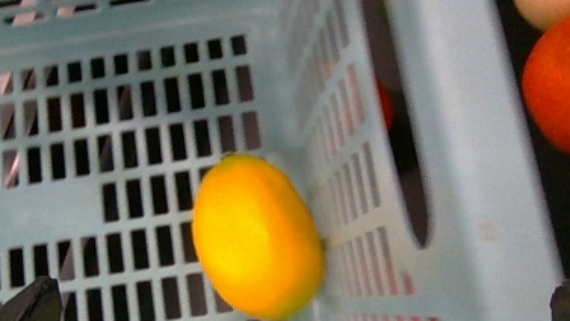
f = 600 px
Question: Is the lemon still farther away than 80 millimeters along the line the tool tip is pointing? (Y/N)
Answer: Y.

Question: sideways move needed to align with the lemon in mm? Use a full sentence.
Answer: The TCP must translate sideways to align with the lemon, by 7 millimeters left.

